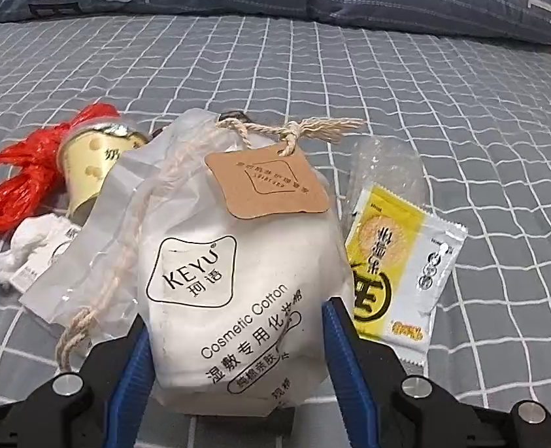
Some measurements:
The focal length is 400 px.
Does the white cosmetic-cotton pouch at (236, 301) or the crumpled tissue at (27, 246) sit farther from the camera?
crumpled tissue

What distance separates the yellow packet at (393, 269) from the camera, in mm? No need to be exact. Leave out the unit.
278

How far off is point (429, 303) from whoever took this picture, in mm? No need to be exact. Leave out the unit.
268

I want to know how far point (521, 77) is from the camera. (Unit: mm) No need to be exact. Leave out the unit.
660

Point (376, 193) is how far from the camera, in mm? No need to be exact. Leave out the unit.
287

Give me the range from the camera to point (472, 363). (Unit: mm) No need to be exact. Leave out the unit.
249

